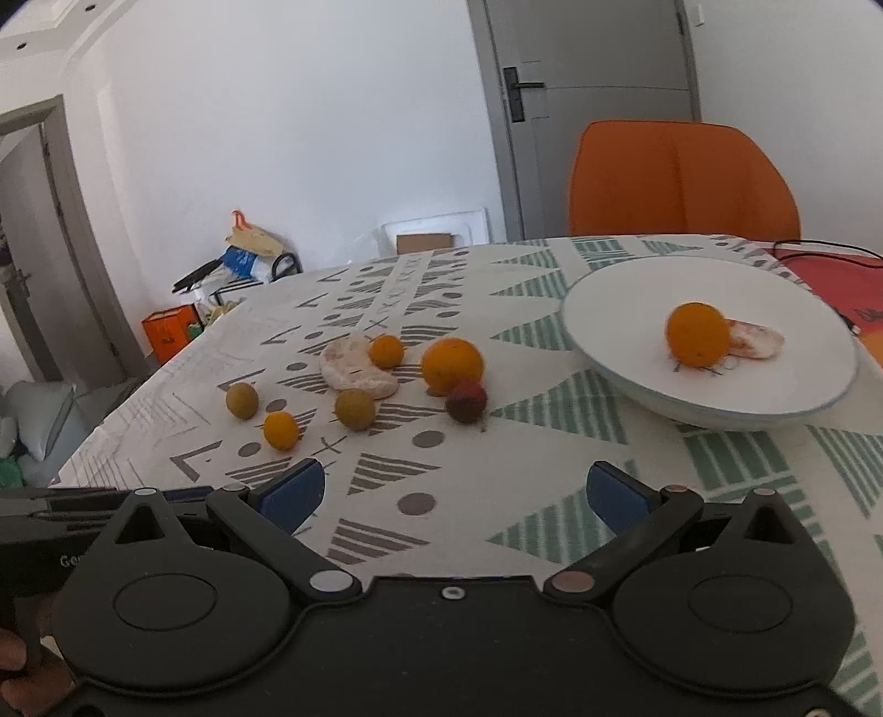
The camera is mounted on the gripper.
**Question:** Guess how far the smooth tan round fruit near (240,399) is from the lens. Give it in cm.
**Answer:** About 27.1 cm

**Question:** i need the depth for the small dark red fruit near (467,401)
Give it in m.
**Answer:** About 0.227 m

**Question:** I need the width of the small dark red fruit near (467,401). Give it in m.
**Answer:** About 0.022 m

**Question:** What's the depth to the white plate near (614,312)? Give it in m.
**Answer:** About 0.275 m

